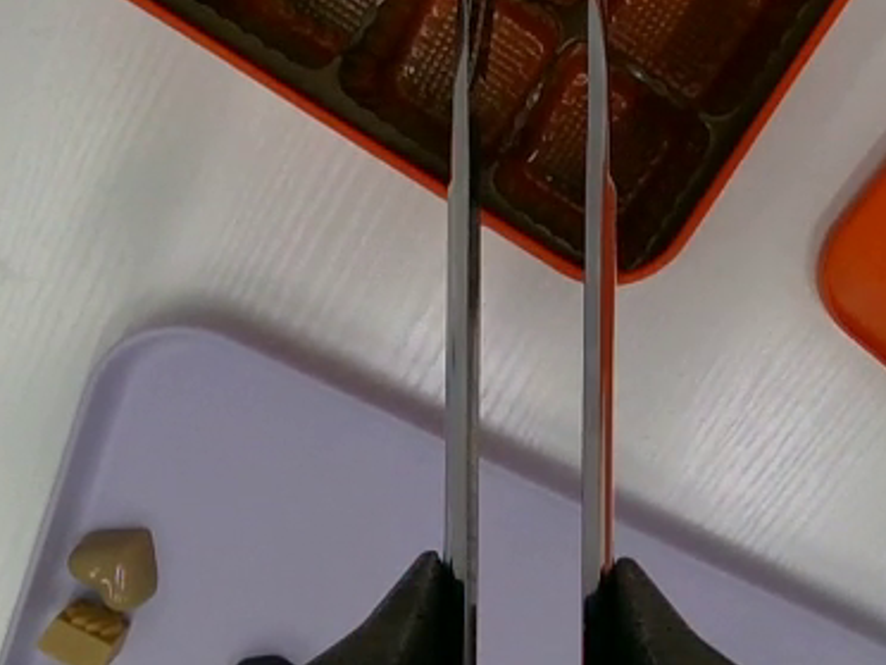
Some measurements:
The lilac tray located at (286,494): nearer than 11 centimeters to the end effector's fingertips? Yes or no? No.
